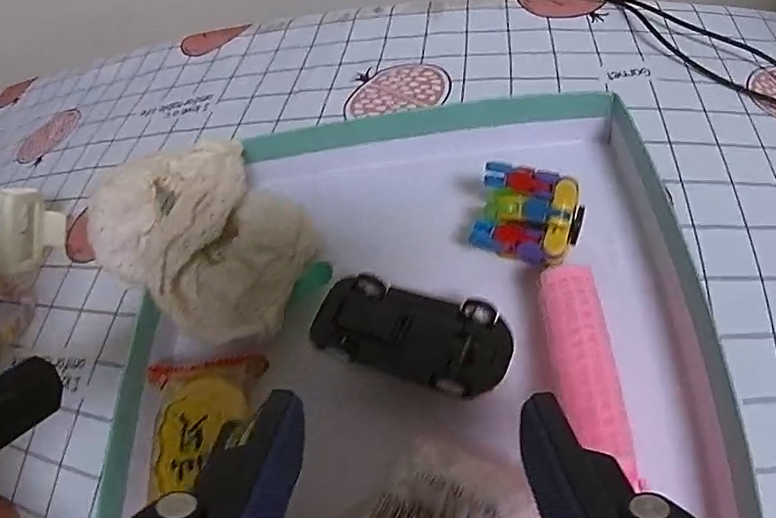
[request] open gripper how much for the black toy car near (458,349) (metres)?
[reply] The black toy car near (458,349): about 0.032 m.
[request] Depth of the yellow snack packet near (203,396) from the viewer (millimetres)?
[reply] About 194 mm.
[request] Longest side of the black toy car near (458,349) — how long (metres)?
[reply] Approximately 0.073 m.
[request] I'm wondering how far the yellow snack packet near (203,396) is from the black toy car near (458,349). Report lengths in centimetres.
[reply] I get 9.9 cm.
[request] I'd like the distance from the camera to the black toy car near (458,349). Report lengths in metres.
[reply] The camera is 0.189 m from the black toy car near (458,349).
